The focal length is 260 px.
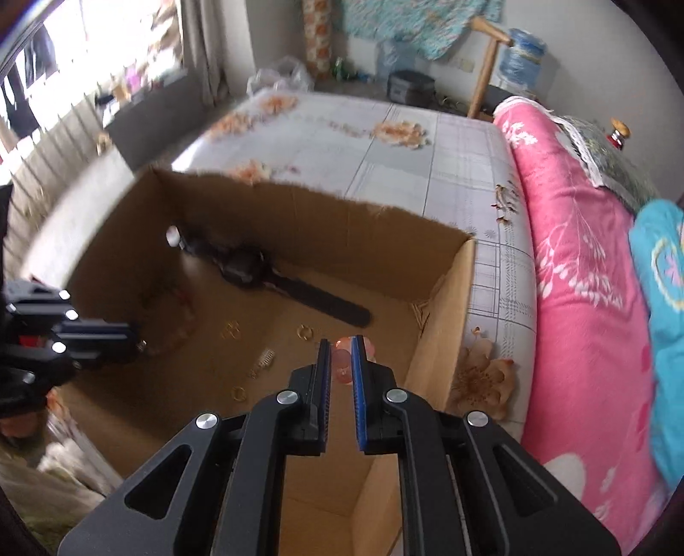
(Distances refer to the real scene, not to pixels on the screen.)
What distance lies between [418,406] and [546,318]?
266 millimetres

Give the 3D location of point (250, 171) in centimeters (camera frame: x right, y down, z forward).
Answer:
(-13.1, -16.4, 34.8)

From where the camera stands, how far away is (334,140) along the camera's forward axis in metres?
0.383

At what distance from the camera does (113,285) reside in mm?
197

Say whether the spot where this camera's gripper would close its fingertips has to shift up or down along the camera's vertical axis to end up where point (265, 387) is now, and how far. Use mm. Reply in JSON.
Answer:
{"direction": "down", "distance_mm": 57}

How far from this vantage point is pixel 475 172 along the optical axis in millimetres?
341

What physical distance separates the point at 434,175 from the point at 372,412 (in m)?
0.356

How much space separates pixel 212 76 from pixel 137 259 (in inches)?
69.94

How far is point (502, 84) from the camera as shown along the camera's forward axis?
1023mm

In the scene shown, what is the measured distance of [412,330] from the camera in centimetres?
23.9

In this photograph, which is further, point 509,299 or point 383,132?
point 383,132

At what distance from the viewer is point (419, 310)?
9.72 inches

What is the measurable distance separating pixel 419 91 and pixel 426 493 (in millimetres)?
1715

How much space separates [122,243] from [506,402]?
0.399 metres

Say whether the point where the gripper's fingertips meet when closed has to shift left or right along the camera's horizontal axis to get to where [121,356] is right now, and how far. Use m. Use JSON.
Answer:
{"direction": "left", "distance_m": 0.120}

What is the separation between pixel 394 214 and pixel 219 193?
151 mm

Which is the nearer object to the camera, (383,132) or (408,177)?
(408,177)

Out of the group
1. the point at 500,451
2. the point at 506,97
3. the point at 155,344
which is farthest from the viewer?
the point at 506,97

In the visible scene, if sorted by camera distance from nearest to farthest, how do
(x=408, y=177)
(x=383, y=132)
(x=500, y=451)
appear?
(x=500, y=451), (x=408, y=177), (x=383, y=132)

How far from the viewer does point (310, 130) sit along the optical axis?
401 millimetres

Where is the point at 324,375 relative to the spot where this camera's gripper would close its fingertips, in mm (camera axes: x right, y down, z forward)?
(-7, -2, -34)

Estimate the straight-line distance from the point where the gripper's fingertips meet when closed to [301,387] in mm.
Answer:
43

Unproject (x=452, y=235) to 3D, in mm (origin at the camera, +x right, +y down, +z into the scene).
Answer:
(72, -30, 156)

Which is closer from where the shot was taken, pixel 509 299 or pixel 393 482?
pixel 393 482

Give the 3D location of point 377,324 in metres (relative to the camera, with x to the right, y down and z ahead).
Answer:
(0.036, 0.039, 0.241)

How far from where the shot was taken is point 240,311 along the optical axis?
24.8cm

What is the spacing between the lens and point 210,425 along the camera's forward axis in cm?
6.4
